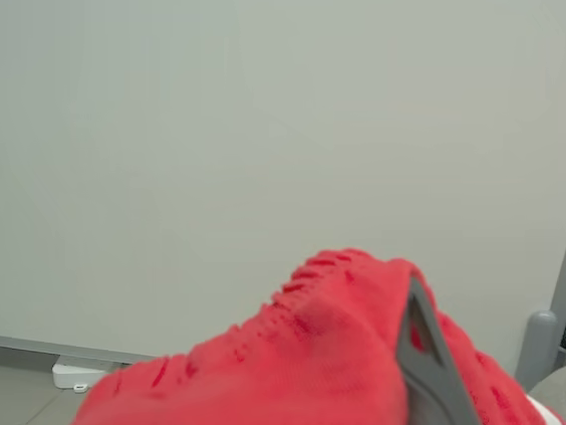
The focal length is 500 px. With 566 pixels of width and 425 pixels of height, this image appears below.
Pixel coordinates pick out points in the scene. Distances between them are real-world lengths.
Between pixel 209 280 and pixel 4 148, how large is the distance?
31.4 cm

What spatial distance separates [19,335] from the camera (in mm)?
869

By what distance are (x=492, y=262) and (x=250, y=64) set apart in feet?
1.272

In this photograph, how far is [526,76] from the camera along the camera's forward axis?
1.733 feet

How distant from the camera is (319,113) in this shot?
2.001ft

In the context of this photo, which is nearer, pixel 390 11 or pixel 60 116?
pixel 390 11

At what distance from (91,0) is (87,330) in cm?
47.2

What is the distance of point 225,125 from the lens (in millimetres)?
649

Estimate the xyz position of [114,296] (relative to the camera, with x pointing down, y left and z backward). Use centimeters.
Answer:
(12.8, 24.6, -79.0)

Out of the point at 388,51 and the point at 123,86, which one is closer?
the point at 388,51

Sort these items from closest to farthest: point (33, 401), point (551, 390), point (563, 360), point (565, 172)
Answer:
point (551, 390) → point (565, 172) → point (563, 360) → point (33, 401)

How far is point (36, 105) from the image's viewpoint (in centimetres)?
70.9

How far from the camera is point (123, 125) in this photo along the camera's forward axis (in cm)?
68.5

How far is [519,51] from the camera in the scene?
0.523 meters

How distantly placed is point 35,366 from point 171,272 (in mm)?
366

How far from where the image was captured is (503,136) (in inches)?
21.91

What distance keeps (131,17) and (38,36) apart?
12.5 centimetres

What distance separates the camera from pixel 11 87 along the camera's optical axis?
0.710 metres

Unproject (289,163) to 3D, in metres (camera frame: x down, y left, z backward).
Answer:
(-0.061, -0.009, -0.642)

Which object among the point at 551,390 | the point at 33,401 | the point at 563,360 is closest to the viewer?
the point at 551,390

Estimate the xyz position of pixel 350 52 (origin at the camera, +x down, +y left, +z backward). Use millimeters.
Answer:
(-181, -77, -577)

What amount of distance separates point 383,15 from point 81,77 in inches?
14.76
